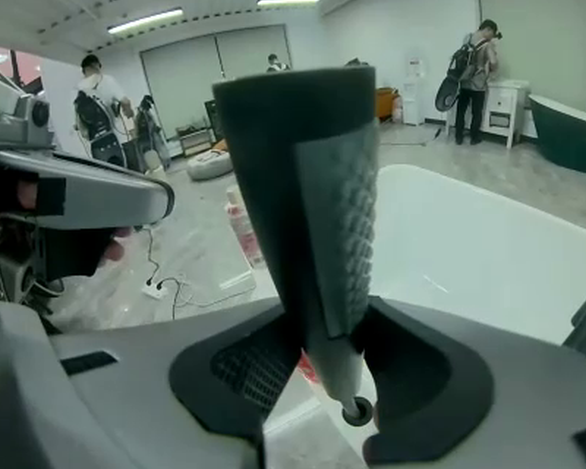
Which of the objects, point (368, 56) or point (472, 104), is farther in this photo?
point (368, 56)

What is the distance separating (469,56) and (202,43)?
203.49 inches

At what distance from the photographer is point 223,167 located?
2.992 metres

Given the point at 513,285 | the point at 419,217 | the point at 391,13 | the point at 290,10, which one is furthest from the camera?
the point at 290,10

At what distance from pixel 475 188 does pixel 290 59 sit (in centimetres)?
553.9

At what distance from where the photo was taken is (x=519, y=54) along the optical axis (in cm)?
121.8

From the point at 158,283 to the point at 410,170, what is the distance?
1.717 meters

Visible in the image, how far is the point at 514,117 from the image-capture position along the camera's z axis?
147.8cm

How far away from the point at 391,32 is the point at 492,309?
173.32 inches

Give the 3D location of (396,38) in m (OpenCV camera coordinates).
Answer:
(1.671, -3.358, 2.602)

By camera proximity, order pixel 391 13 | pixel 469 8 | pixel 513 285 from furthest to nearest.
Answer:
pixel 391 13
pixel 469 8
pixel 513 285

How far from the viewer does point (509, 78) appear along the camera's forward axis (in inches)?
59.60

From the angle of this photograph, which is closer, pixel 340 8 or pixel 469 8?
pixel 469 8

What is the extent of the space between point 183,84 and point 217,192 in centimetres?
354.3

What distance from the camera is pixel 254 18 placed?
11.705ft

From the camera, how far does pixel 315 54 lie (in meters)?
4.314

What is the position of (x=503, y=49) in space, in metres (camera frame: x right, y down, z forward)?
(2.578, -2.252, 1.350)

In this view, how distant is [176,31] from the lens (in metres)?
3.382

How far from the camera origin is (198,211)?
91.64 inches

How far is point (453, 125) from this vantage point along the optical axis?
2.364 metres

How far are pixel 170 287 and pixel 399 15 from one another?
4754 mm

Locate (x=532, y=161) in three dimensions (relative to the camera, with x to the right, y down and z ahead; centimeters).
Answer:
(246.4, -64.0, 138.9)

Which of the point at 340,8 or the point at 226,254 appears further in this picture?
the point at 340,8
